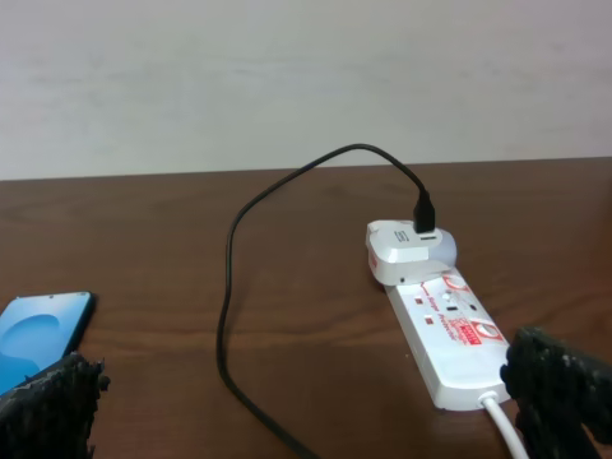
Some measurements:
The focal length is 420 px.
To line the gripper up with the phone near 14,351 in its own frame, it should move 8 inches left and 6 inches down.
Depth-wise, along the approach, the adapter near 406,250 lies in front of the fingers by 9 inches.
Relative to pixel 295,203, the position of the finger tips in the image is lower.
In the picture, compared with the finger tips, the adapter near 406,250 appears higher.
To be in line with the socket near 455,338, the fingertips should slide 5 inches right.
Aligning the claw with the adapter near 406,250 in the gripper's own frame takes 4 inches right and 3 inches down.
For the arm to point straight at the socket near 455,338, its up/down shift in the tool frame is 5 inches down.
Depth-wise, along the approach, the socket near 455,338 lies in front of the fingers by 6 inches.
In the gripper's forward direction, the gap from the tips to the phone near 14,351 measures 7 inches.
